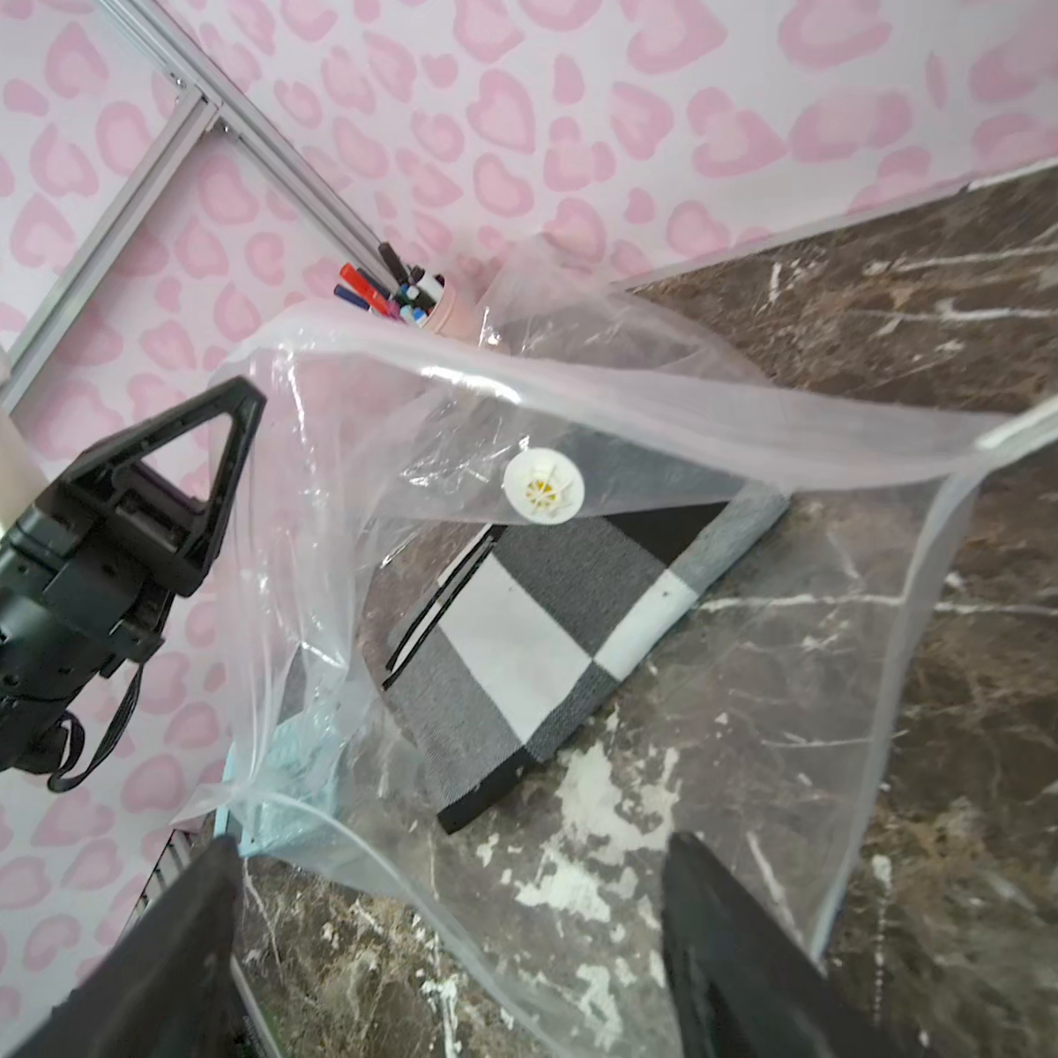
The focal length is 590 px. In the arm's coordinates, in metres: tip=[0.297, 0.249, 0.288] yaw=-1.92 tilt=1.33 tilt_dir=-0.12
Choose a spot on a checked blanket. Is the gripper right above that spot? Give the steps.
Checked blanket: at (524, 632)
Going straight down, the gripper lands at: (902, 1048)
Error right in the image: about -0.140 m
Error up in the image: about 0.239 m
Image right, in the arm's axes = (cos(yaw), sin(yaw)) = (cos(-1.92), sin(-1.92)) = (-0.342, -0.940)
Image up, in the arm's axes = (-sin(yaw), cos(yaw)) = (0.940, -0.342)
Move = error right * image right + error up * image up = -0.140 * (-0.342, -0.940) + 0.239 * (0.940, -0.342) = (0.273, 0.050) m
Target = tip + move = (0.297, 0.249) + (0.273, 0.050) = (0.570, 0.299) m
Distance to move = sqrt(0.273^2 + 0.050^2) = 0.278 m
Lined up (within 0.02 m)? 0.278 >= 0.02, so no
